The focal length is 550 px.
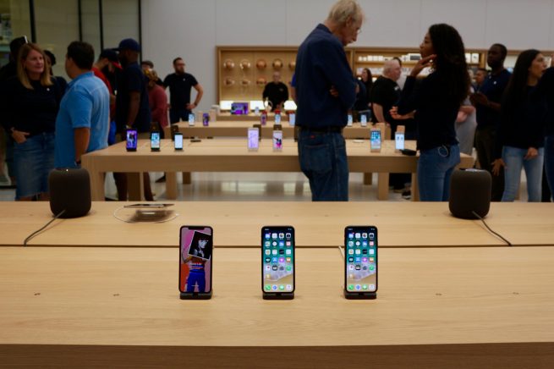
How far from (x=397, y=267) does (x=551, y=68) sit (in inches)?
112

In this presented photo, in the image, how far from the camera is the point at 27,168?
4.03 meters

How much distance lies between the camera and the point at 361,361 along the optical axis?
1.09m

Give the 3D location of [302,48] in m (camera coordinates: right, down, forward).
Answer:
(0.14, -0.77, 3.11)

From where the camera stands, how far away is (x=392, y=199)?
6.02 metres

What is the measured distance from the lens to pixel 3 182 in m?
6.61

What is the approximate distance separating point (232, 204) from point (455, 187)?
0.92 m

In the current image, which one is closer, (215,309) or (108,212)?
(215,309)

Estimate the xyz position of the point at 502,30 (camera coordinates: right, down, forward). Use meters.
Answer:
(4.55, -3.09, 11.03)

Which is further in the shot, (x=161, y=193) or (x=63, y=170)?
(x=161, y=193)

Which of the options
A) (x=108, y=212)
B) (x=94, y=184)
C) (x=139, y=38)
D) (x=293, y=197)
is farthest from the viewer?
(x=139, y=38)

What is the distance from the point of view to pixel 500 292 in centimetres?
137

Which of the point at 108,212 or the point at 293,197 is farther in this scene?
the point at 293,197

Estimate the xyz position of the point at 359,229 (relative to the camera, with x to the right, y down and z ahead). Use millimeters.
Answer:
(209, 114, 1379)

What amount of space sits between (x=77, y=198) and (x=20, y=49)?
2332 millimetres

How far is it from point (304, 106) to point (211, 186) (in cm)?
373

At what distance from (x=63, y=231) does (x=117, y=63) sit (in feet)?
13.2

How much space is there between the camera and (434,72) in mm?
2977

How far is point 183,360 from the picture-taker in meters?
1.08

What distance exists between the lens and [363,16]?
314cm

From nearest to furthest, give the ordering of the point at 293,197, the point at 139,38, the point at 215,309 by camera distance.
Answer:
the point at 215,309
the point at 293,197
the point at 139,38

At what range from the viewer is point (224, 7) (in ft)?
36.1

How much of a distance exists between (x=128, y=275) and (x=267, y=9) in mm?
10223
